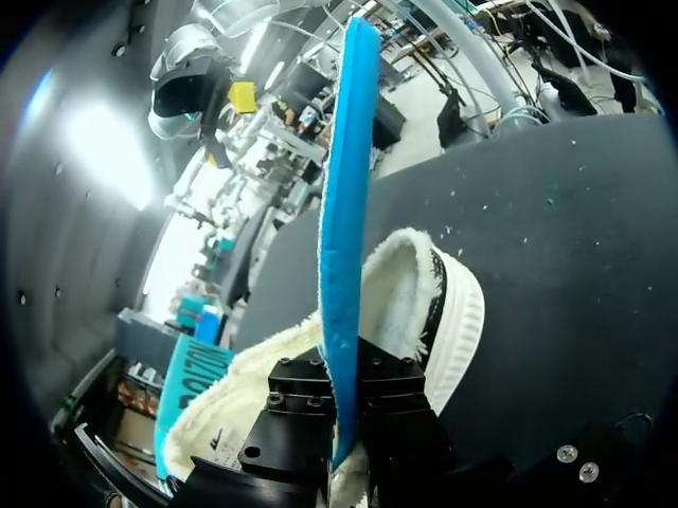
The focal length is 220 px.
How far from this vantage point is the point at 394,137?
1915 millimetres

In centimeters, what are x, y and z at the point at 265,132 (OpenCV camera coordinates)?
(-79.3, -122.9, 175.6)

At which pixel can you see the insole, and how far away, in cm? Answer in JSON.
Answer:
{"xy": [342, 192], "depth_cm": 6.1}

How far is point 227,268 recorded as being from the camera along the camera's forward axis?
5.640 ft

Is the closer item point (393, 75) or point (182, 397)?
point (182, 397)

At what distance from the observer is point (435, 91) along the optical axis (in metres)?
1.794

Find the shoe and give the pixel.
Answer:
(420,307)

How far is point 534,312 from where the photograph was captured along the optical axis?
3.52 inches

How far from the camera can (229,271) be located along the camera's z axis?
148.8 cm

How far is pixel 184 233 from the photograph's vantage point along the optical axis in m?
4.535

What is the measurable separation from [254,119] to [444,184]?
192.3 centimetres

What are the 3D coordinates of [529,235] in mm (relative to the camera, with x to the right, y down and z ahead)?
(113, -17, 107)

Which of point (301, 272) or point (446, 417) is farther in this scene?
point (301, 272)

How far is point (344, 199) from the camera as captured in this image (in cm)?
6.2

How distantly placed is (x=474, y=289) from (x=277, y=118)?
219.8 cm

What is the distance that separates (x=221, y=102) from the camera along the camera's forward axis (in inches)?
8.14

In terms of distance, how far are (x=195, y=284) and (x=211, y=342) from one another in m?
5.105

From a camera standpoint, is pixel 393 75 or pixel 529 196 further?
pixel 393 75

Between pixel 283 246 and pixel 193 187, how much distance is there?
111.4 cm
